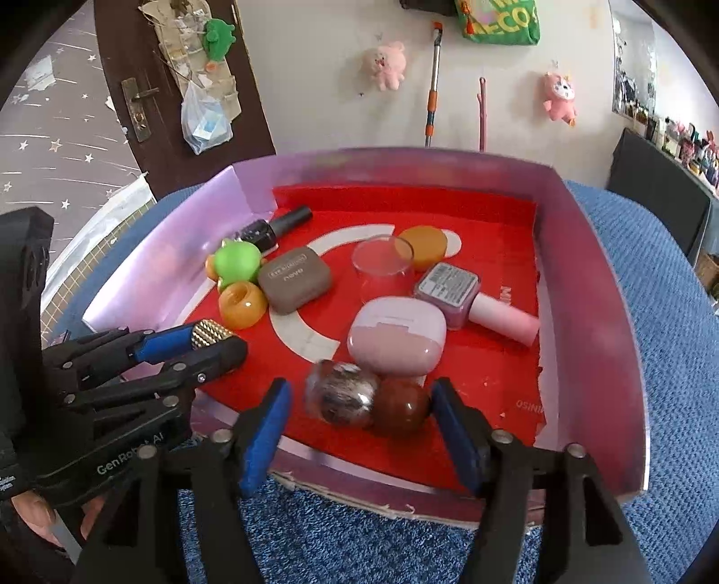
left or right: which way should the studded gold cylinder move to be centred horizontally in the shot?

Right.

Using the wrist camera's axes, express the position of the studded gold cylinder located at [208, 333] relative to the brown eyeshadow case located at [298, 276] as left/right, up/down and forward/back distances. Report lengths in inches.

2.0 inches left, 1.5 inches down and 1.3 inches back.

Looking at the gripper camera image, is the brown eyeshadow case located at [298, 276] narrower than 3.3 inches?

Yes.

